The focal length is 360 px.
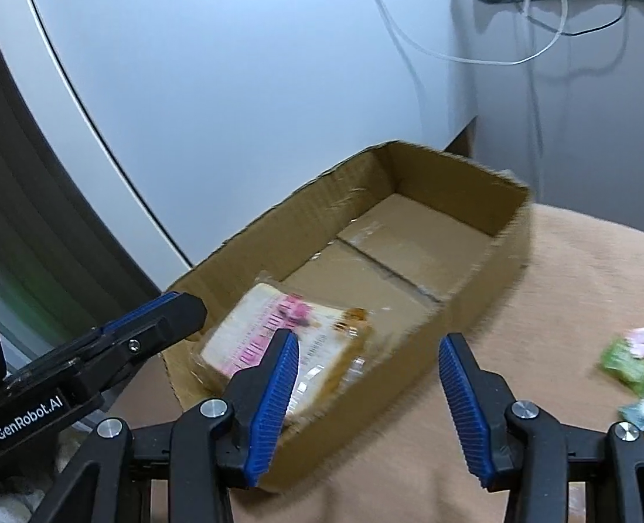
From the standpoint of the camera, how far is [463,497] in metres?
0.155

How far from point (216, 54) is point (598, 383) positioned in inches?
15.90

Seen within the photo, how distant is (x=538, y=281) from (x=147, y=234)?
327 mm

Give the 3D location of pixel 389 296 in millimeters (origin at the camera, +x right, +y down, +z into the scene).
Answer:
(51, 27, 269)

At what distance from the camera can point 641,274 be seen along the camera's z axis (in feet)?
0.622

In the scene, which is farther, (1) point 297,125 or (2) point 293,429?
(1) point 297,125

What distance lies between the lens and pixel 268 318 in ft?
0.793

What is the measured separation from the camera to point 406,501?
0.166 meters

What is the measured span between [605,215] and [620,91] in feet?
0.910

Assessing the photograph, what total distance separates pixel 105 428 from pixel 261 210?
33.8cm

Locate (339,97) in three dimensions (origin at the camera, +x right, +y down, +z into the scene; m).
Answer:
(0.018, -0.203, 0.415)

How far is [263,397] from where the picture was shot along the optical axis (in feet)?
0.295

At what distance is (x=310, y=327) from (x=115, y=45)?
0.904 ft

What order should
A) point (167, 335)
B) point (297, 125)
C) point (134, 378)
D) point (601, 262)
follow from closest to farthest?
point (167, 335) → point (601, 262) → point (134, 378) → point (297, 125)

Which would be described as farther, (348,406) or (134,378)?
(134,378)

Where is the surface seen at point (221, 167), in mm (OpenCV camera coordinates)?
(-102, -92, 342)

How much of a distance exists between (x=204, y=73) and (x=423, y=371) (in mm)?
309

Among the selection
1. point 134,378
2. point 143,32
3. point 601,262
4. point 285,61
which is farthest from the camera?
point 285,61

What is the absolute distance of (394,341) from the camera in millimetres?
241

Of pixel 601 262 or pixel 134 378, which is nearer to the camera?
pixel 601 262

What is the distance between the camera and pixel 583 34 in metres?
0.372

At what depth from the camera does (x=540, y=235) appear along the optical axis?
25.2 cm

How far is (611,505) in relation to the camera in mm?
42
